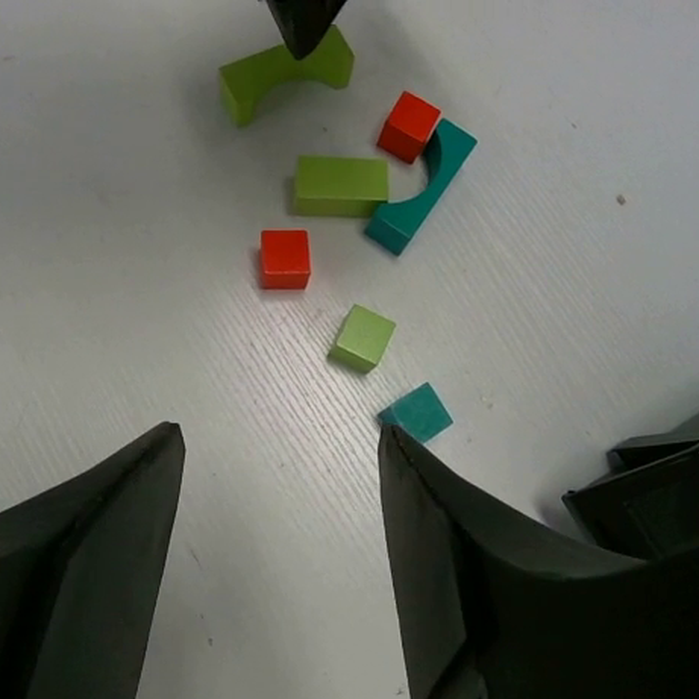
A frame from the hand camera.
the red cube located at 411,125 distance from lens: 33 centimetres
